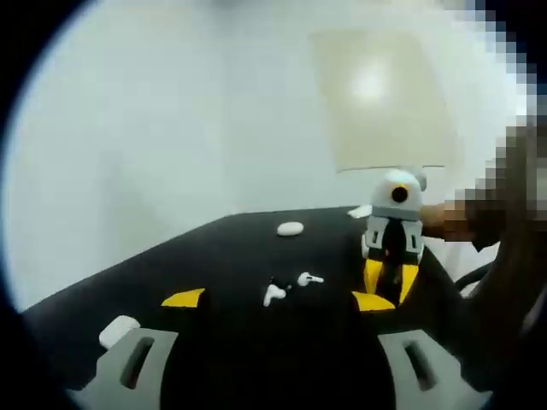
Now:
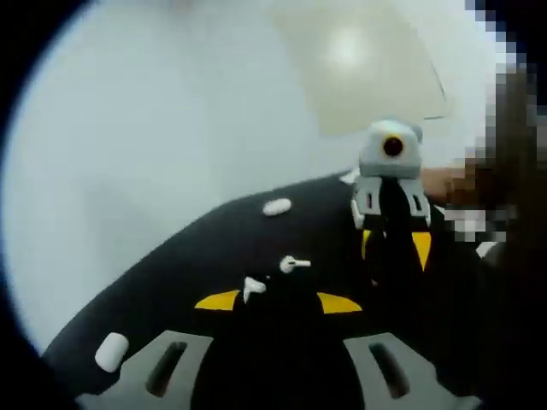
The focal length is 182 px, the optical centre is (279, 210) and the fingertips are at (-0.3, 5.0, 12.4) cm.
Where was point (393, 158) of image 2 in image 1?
[399, 203]
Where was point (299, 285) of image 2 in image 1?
[316, 295]
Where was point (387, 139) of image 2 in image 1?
[396, 188]
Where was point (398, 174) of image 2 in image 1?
[402, 217]
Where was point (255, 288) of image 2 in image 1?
[277, 294]
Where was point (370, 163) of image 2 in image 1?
[380, 206]
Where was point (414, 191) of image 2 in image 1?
[413, 232]
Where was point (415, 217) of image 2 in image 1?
[409, 253]
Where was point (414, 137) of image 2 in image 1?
[418, 187]
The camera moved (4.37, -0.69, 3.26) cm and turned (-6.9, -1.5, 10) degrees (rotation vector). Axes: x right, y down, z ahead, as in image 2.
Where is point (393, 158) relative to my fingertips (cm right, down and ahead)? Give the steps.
In image 1: (399, 203)
Lens distortion: too large to triangulate
Depth ≈ 15.9 cm
Right of the camera ≈ 12.0 cm
Down from the camera ≈ -5.6 cm
From the fingertips = (right, down, depth) - fingertips = (12.0, -5.6, 15.9) - (-0.3, 5.0, 12.4) = (12.3, -10.6, 3.5) cm
Between the fingers? no
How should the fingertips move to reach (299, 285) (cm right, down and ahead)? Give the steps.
In image 1: (316, 295)
Lens distortion: too large to triangulate
Depth ≈ 16.2 cm
Right of the camera ≈ 1.9 cm
Down from the camera ≈ 7.1 cm
From the fingertips = (right, down, depth) - fingertips = (1.9, 7.1, 16.2) - (-0.3, 5.0, 12.4) = (2.2, 2.1, 3.8) cm
Between the fingers? no
